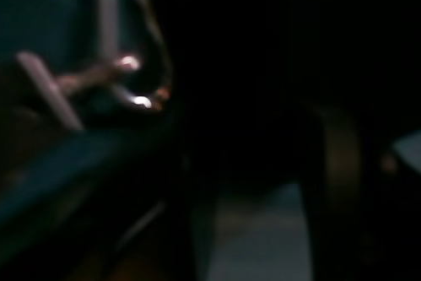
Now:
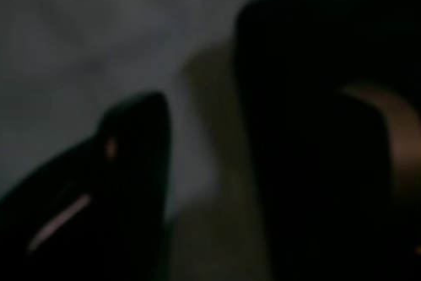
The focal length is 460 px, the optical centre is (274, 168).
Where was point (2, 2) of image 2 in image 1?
out of view
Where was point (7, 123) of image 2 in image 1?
out of view
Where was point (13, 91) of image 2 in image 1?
out of view
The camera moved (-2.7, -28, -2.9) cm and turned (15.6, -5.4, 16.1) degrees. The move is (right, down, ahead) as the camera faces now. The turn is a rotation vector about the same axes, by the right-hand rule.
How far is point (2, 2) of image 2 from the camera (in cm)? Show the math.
Match in image 1: out of view, so can't triangulate
Estimated depth: about 13.0 cm
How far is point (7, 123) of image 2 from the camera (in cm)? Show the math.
Match in image 1: out of view, so can't triangulate
Estimated depth: about 13.1 cm
